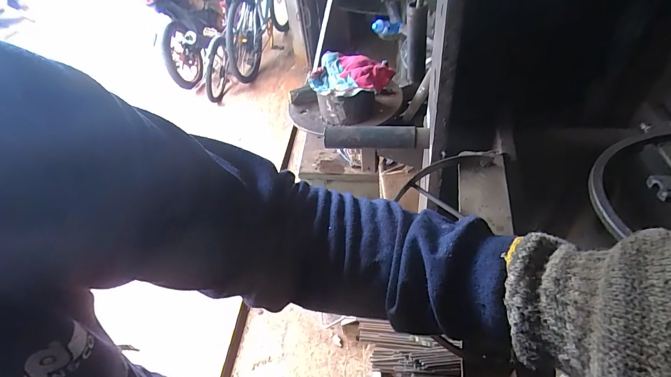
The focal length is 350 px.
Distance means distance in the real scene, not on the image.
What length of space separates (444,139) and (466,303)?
1.040 feet

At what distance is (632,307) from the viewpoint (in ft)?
0.451

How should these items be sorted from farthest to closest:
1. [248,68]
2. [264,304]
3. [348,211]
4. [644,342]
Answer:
[248,68] > [264,304] > [348,211] > [644,342]

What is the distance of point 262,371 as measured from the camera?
1.194m

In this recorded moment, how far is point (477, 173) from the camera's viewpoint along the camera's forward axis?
393 millimetres

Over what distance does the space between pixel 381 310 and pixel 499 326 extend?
0.087 meters

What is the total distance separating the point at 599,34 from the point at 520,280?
0.448m

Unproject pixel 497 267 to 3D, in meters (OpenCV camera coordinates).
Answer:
(0.088, 0.043, 0.191)

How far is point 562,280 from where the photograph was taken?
0.167 metres

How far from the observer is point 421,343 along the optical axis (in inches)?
31.00

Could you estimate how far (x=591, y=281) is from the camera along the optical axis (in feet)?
0.521

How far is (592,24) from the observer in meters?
0.443

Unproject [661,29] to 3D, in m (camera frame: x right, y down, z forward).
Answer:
(0.399, -0.195, 0.429)

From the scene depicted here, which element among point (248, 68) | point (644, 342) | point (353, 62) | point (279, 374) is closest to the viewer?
point (644, 342)

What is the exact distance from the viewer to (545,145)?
1.658 ft

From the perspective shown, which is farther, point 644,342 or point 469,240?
point 469,240

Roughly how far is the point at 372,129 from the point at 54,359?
42.5cm

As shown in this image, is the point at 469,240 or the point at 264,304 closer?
the point at 469,240

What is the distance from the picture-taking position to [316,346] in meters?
1.224

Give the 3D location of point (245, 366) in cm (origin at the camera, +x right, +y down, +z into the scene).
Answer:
(-30.7, 60.6, 119.6)

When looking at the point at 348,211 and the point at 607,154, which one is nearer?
the point at 348,211

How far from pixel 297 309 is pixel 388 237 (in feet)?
3.874

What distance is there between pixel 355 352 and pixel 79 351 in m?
1.104
